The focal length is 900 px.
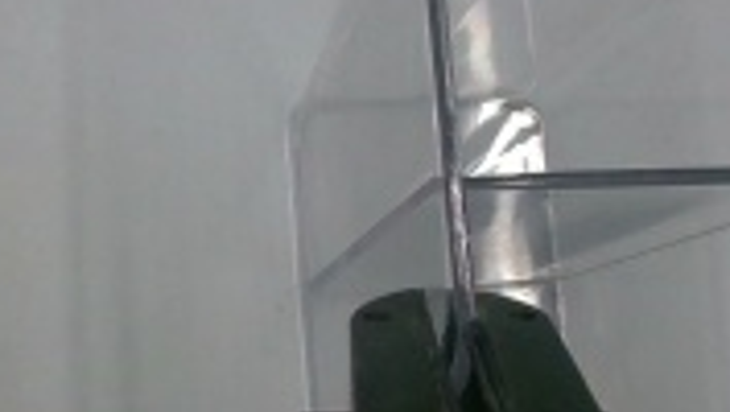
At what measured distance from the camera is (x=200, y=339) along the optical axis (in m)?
0.185

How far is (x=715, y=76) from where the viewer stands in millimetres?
230

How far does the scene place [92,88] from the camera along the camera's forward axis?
0.629 ft

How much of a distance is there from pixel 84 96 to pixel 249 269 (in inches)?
1.96

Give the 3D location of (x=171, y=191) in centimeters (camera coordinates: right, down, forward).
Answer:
(-4.1, -0.3, 19.1)

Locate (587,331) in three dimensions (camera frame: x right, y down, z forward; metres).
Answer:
(0.050, 0.029, 0.200)

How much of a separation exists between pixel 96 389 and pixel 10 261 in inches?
1.22

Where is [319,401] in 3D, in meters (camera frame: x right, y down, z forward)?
(-0.010, 0.042, 0.187)

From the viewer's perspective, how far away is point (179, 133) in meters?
0.194

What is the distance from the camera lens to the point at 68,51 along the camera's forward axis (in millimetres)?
192

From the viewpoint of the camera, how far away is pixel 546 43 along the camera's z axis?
0.724 feet

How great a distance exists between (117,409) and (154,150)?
0.055 metres

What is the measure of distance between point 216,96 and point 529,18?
0.078 m

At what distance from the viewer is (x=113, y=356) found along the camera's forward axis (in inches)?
7.09

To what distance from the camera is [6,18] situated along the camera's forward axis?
7.52 inches

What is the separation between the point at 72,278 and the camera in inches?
7.15

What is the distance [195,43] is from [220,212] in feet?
0.124

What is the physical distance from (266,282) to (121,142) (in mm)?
42
